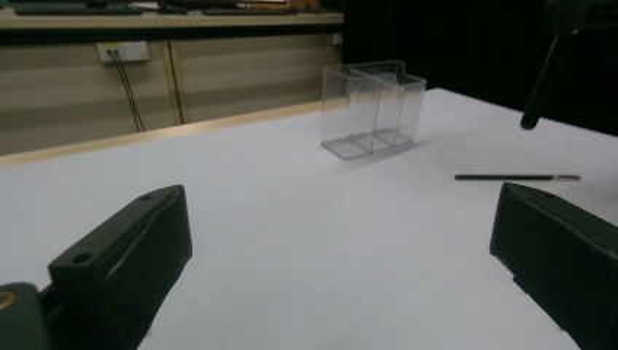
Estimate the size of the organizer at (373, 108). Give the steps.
Actual span ≈ 13.2 cm
Edge pixels: (322, 110), (420, 110)
Span in the image = 420 - 322 = 98 px
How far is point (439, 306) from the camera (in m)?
0.209
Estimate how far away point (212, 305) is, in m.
0.205
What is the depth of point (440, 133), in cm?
47.9
